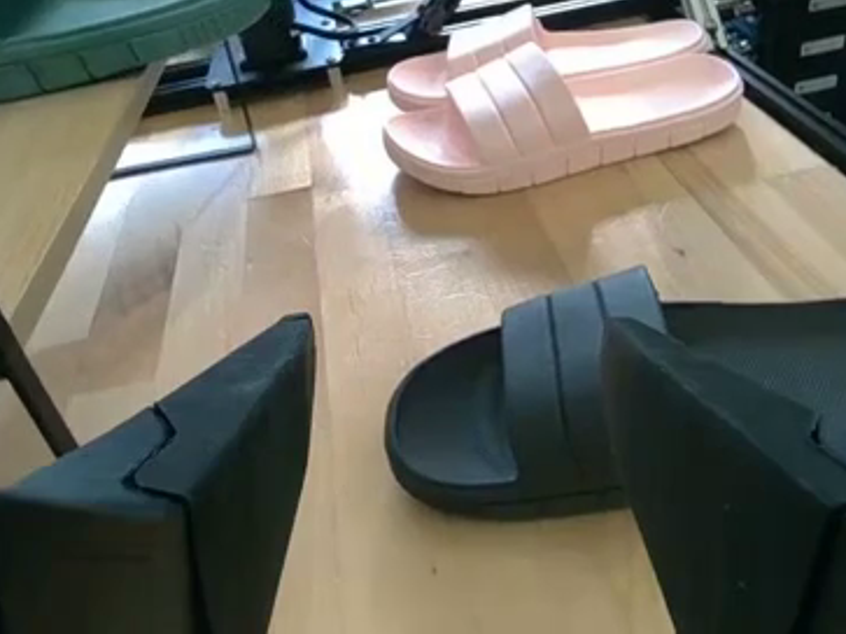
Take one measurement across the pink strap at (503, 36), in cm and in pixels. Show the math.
Actual size ≈ 7.7 cm
Endpoints: (446, 58), (538, 23)
Size in the image = sqrt((538 - 446)^2 + (58 - 23)^2) = 98 px
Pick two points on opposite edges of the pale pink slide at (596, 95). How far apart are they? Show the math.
Actual size ≈ 25.4 cm
Endpoints: (390, 152), (725, 61)
Size in the image = sqrt((725 - 390)^2 + (152 - 61)^2) = 347 px
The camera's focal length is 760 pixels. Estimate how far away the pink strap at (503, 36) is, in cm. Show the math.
Depth = focal length * actual size / size in the image = 760 * 7.7 / 98 = 59.7 cm
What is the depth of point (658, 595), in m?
0.274
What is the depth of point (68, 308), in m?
0.485
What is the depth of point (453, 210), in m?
0.506
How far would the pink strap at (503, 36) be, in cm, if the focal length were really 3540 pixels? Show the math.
Depth = focal length * actual size / size in the image = 3540 * 7.7 / 98 = 278.1 cm
